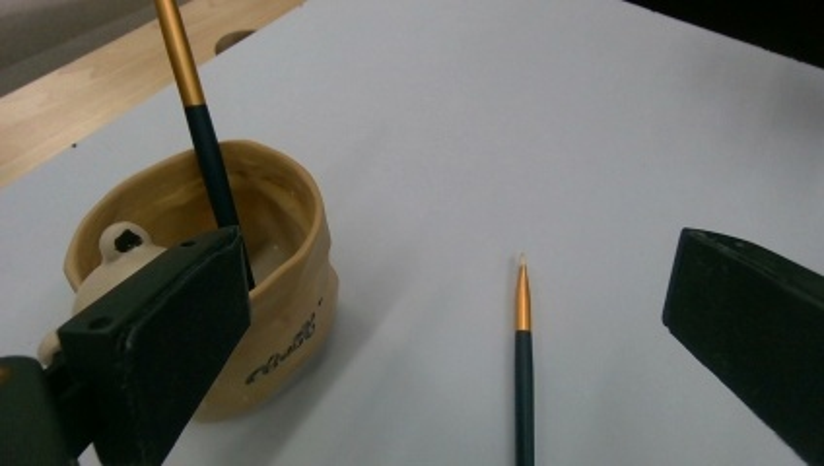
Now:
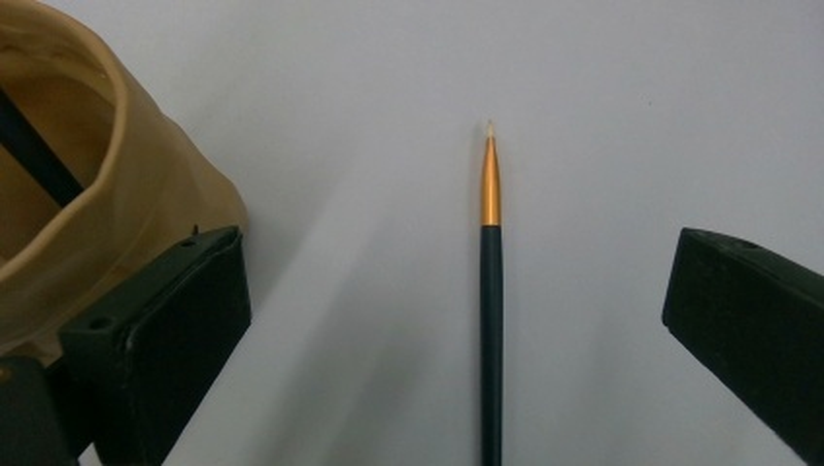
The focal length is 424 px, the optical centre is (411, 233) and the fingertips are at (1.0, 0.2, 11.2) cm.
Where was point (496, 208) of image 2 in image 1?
[527, 318]
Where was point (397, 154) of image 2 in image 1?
[451, 272]
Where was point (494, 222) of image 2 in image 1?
[526, 328]
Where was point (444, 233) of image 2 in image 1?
[485, 335]
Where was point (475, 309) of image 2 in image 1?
[510, 398]
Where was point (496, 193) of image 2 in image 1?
[527, 306]
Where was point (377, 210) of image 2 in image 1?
[434, 312]
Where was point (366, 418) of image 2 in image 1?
out of view
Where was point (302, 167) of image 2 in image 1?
[379, 275]
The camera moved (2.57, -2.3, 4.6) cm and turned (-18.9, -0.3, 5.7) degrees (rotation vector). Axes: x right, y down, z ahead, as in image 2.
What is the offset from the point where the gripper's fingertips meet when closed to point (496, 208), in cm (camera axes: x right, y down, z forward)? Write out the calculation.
Same point in image 1: (527, 318)
Lens distortion: small
Corrected for the turn = (527, 318) rotated by (18.9, 0.3, -5.7) degrees = (529, 165)
Shift in y = 165 - 208 = -43 px
Pixels from centre = 165 - 233 = -68 px
Depth = (focal length × move down - pixels from centre × move ahead) / shift = (424 × (-2.3) - (-68) × 4.6) / (-43) = (-975.2 - (-312.8)) / (-43) = -662.4 / (-43) = 15.4 cm
Right of the camera = (x - centre x) × depth / focal length = (496 - 411) × 15.4 / 424 = 3.1 cm
Down from the camera = (y - centre y) × depth / focal length = (208 - 233) × 15.4 / 424 = -0.9 cm
From the fingertips = (right, down, depth) - fingertips = (3.1, -0.9, 15.4) - (1.0, 0.2, 11.2) = (2.1, -1.1, 4.2) cm
Between the fingers? no
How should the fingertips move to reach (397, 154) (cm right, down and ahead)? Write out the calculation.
Same point in image 1: (451, 272)
Lens distortion: small
Corrected for the turn = (451, 272) rotated by (18.9, 0.3, -5.7) degrees = (451, 126)
Shift in x = 451 - 397 = 54 px
Pixels from centre = 451 - 411 = 40 px
Depth = (focal length × move right - pixels from centre × move ahead) / shift = (424 × 2.57 - 40 × 4.6) / 54 = (1089.68 - 184) / 54 = 905.68 / 54 = 16.8 cm
Right of the camera = (x - centre x) × depth / focal length = (397 - 411) × 16.8 / 424 = -0.6 cm
Down from the camera = (y - centre y) × depth / focal length = (154 - 233) × 16.8 / 424 = -3.1 cm
From the fingertips = (right, down, depth) - fingertips = (-0.6, -3.1, 16.8) - (1.0, 0.2, 11.2) = (-1.6, -3.3, 5.6) cm
Between the fingers? no
